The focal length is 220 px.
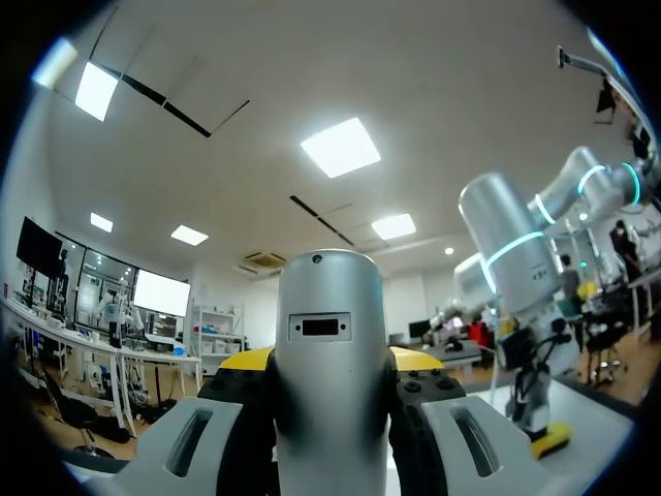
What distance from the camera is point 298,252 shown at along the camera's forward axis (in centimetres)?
418.8

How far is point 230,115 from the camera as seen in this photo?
1.429m

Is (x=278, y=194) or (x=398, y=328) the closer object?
(x=278, y=194)

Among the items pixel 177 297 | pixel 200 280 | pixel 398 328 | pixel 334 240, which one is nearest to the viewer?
pixel 177 297

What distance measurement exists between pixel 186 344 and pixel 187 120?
13.927 feet

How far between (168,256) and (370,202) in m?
4.311

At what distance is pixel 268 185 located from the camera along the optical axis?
93.75 inches

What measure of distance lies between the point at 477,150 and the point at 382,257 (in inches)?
116.05

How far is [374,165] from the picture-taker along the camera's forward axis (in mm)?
2224

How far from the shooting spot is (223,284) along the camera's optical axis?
15.467 ft

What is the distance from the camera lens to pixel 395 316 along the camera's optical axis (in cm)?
497.3

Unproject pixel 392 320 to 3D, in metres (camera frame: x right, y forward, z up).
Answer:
(1.372, 4.965, -1.559)

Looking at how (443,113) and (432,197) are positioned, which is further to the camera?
(432,197)

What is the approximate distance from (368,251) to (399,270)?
1366 millimetres

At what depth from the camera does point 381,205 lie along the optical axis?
290.7 centimetres

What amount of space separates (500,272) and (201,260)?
5.109 meters

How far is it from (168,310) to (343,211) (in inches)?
98.72

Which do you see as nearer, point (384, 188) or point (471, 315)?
point (471, 315)

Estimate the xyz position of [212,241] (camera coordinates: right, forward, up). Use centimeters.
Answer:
(-220.7, 347.2, 26.0)

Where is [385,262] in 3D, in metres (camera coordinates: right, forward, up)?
(1.095, 4.708, -0.158)

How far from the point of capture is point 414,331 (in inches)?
182.00

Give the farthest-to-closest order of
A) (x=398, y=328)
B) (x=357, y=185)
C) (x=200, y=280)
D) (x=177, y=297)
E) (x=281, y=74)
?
(x=398, y=328)
(x=200, y=280)
(x=357, y=185)
(x=177, y=297)
(x=281, y=74)

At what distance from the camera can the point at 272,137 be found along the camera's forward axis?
1.769 m
